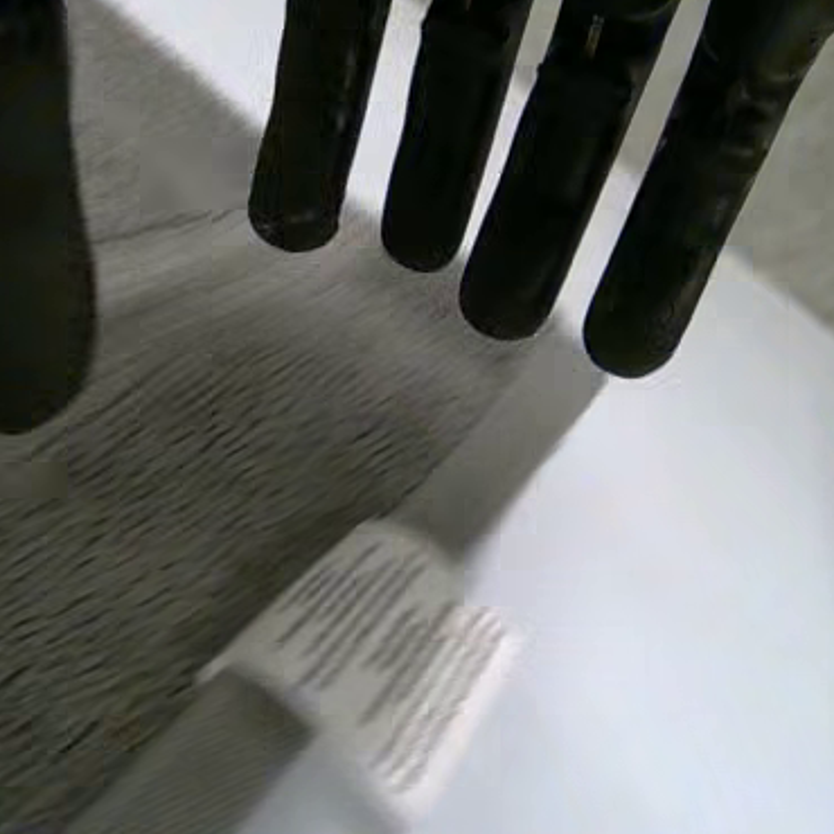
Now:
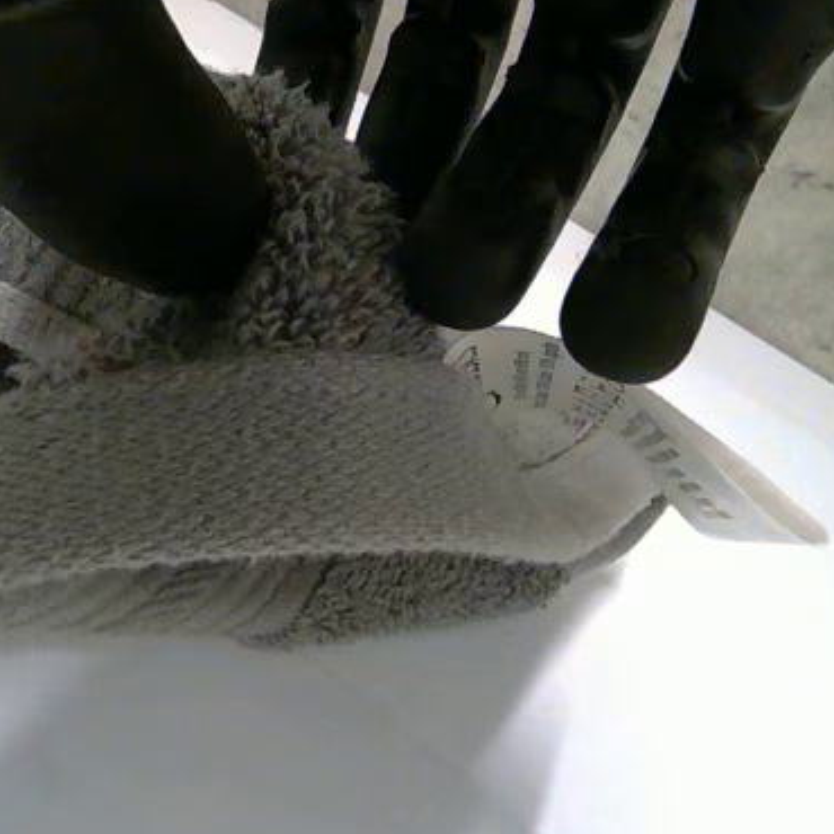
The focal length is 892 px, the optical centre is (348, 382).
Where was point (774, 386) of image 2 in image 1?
[730, 290]
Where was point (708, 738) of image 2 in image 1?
[625, 582]
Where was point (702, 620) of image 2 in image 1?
[632, 483]
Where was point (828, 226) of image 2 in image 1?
[804, 138]
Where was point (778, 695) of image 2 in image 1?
[694, 555]
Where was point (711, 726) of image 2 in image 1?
[628, 573]
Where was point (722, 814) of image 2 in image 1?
[629, 646]
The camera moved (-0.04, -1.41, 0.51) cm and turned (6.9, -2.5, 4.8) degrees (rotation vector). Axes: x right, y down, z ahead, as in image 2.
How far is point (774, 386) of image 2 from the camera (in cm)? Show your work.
Match in image 1: (730, 290)
Lens distortion: small
With the camera's turn undone = (730, 290) rotated by (-6.9, 2.5, -4.8) degrees = (769, 363)
Parallax in y = 363 - 386 = -23 px
Pixels from centre = 363 - 382 = -19 px
Depth = (focal length * move down - pixels from centre * move ahead) / parallax = (892 * (-1.41) - (-19) * 0.51) / (-23) = (-1257.72 - (-9.69)) / (-23) = -1248.03 / (-23) = 54.3 cm
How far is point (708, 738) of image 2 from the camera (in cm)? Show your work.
Match in image 1: (625, 582)
Lens distortion: small
With the camera's turn undone = (625, 582) rotated by (-6.9, 2.5, -4.8) degrees = (700, 675)
Parallax in y = 675 - 738 = -63 px
Pixels from centre = 675 - 382 = 293 px
Depth = (focal length * move down - pixels from centre * move ahead) / parallax = (892 * (-1.41) - 293 * 0.51) / (-63) = (-1257.72 - 149.43) / (-63) = -1407.15 / (-63) = 22.3 cm
